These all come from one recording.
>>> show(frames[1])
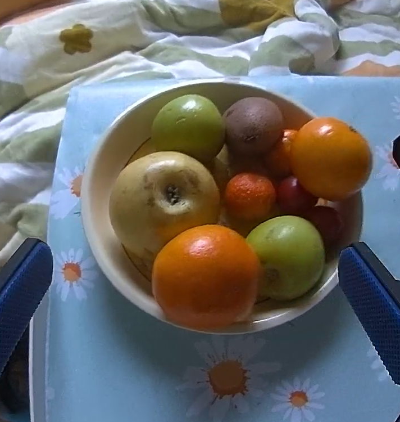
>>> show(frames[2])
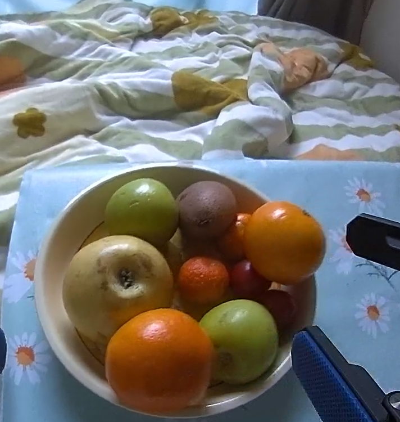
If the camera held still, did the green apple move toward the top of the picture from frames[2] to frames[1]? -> yes
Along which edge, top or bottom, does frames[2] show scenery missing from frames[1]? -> top
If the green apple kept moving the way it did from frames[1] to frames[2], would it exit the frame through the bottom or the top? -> the bottom
